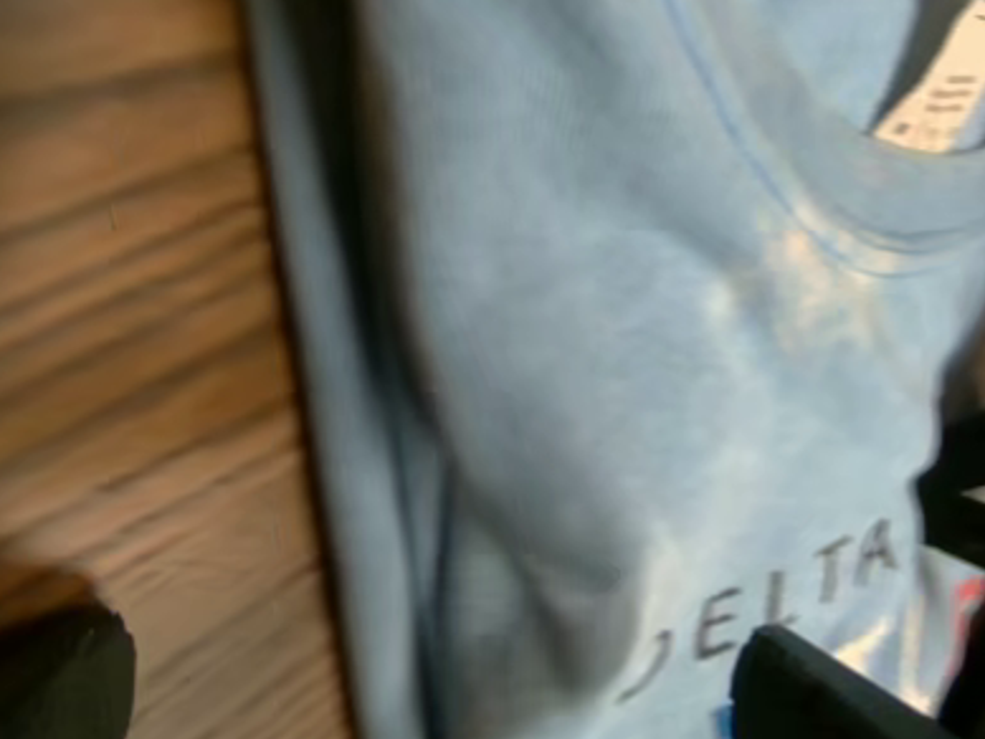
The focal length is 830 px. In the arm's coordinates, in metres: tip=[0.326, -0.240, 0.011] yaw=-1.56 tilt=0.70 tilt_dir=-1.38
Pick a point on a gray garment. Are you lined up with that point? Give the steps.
Gray garment: pixel (644, 284)
Where the gripper would land if lowered straight down: (317, 564)
Error right in the picture ≈ 0.034 m
Error up in the picture ≈ 0.039 m
Picture right, in the arm's axes = (cos(yaw), sin(yaw)) = (cos(-1.56), sin(-1.56)) = (0.011, -1.000)
Picture up, in the arm's axes = (-sin(yaw), cos(yaw)) = (1.000, 0.011)
Move = error right × picture right + error up × picture up = 0.034 × (0.011, -1.000) + 0.039 × (1.000, 0.011) = (0.039, -0.034) m
Target = tip + move = (0.326, -0.240) + (0.039, -0.034) = (0.365, -0.274) m
Length of the move = √(0.039² + (-0.034)²) = 0.052 m
Lined up (within 0.02 m)? 0.052 ≥ 0.02, so no
